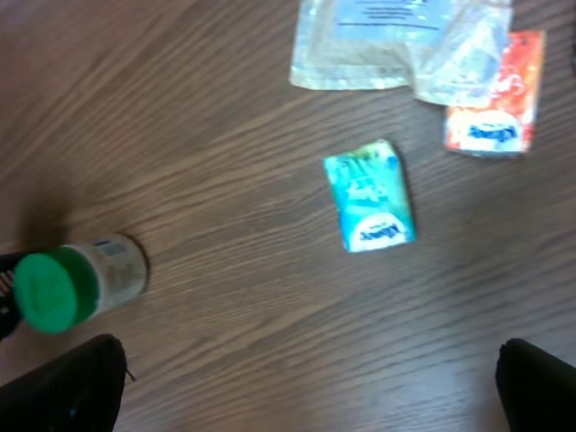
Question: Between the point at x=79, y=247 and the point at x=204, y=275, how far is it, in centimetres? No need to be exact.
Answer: Around 11 centimetres

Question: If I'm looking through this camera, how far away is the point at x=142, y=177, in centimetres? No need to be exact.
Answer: Around 38 centimetres

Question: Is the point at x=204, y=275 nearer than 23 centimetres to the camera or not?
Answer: No

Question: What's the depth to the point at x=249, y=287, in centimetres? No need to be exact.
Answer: Around 35 centimetres

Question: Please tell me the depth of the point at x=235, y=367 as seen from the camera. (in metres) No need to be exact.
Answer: Around 0.37 metres

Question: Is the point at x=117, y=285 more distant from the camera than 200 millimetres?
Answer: Yes

